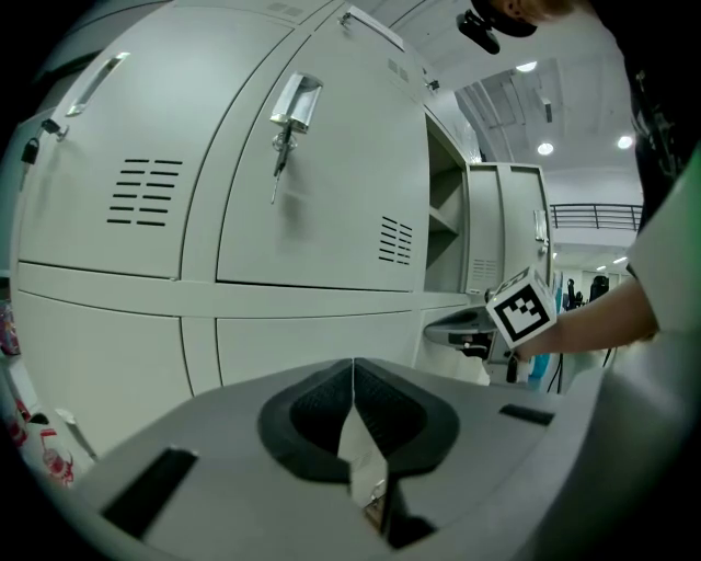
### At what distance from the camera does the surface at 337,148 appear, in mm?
~166 millimetres

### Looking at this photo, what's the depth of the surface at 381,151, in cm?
~20.4 centimetres

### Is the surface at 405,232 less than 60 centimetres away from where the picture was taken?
Yes

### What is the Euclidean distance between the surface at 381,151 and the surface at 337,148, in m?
~0.077 metres

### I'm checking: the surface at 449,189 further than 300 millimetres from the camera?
Yes

